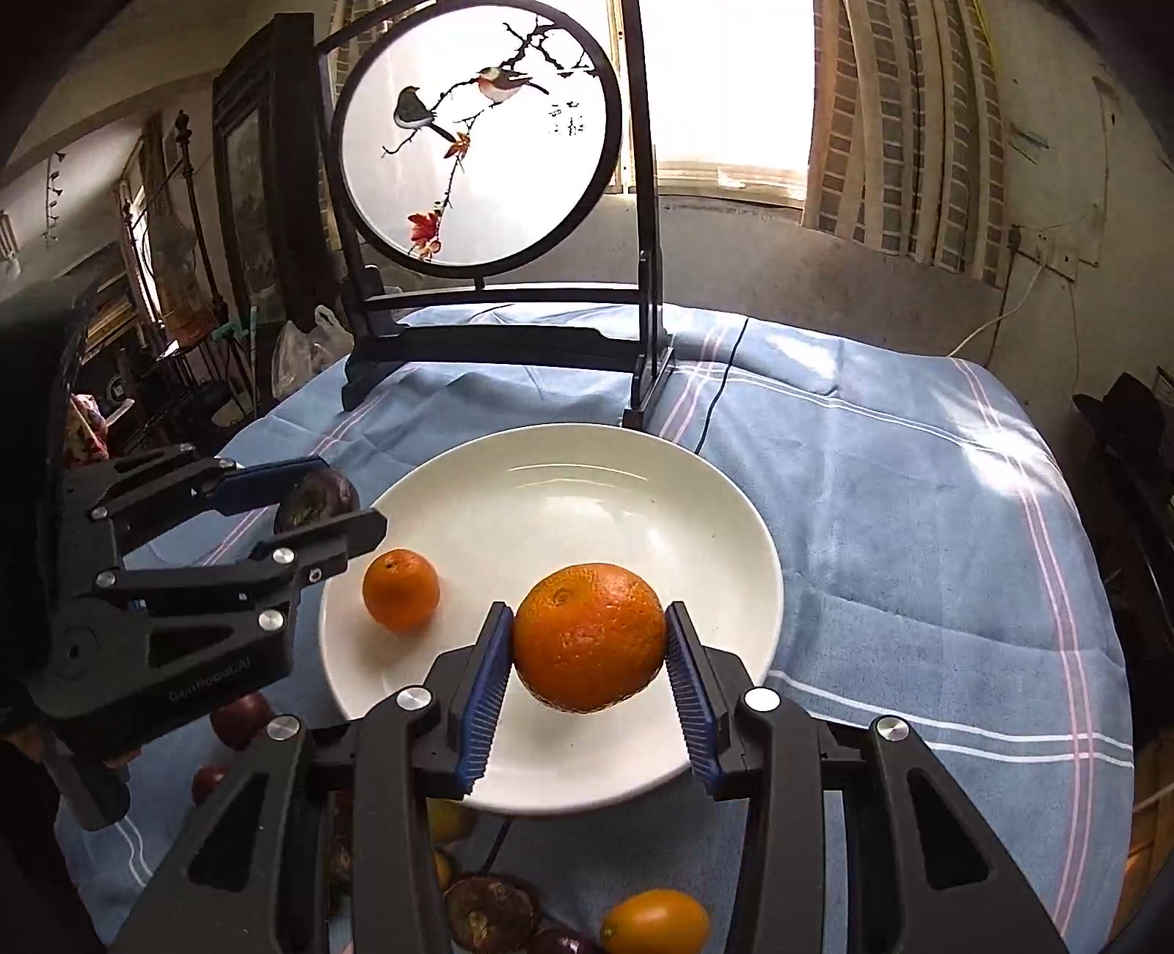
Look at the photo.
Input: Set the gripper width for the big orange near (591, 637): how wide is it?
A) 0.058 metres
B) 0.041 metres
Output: B
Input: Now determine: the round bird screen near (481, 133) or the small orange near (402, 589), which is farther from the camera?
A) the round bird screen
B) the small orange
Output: A
